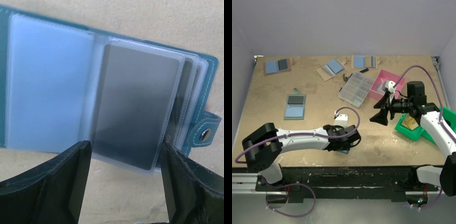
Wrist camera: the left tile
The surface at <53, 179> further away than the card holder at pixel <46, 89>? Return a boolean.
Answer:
False
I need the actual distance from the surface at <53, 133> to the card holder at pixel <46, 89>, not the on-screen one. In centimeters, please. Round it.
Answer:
4
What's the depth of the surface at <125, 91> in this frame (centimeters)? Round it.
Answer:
15
